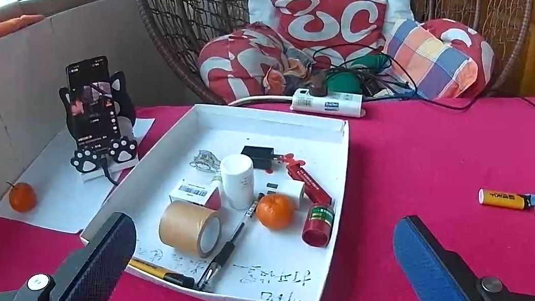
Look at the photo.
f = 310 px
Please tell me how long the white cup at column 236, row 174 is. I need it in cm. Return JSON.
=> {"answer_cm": 6.6}
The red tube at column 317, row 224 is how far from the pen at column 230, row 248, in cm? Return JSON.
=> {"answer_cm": 9.3}
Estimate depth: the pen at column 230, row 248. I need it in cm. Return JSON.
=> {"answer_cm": 30.5}
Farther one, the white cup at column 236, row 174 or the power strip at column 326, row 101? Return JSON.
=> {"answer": "power strip"}
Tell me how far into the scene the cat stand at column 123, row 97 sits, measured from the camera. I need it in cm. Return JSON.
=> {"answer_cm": 47.8}
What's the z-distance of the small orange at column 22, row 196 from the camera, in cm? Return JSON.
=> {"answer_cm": 34.2}
